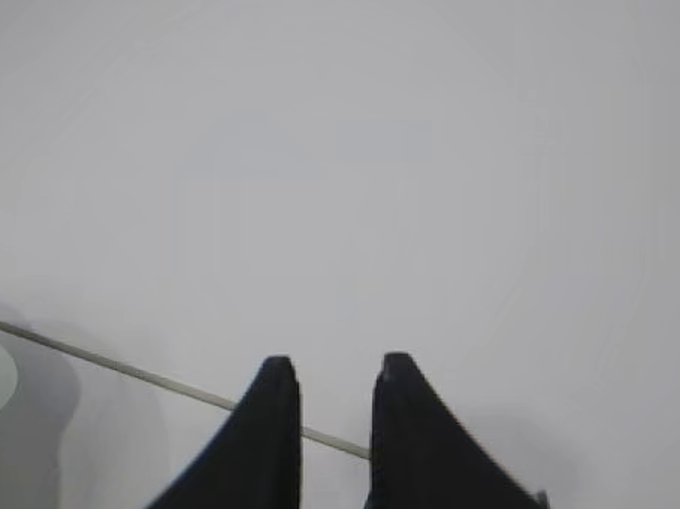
Question: What depth does the camera see pixel (549, 381) at? Tell me briefly.
Answer: Roughly 0.340 metres.

Question: From the camera, how far is pixel (345, 502)? Tell me briefly.
Answer: Roughly 0.304 metres from the viewpoint.

Question: At what distance from the camera does pixel (3, 11) appear? Tell me briefly.
Answer: Roughly 0.693 metres from the viewpoint.

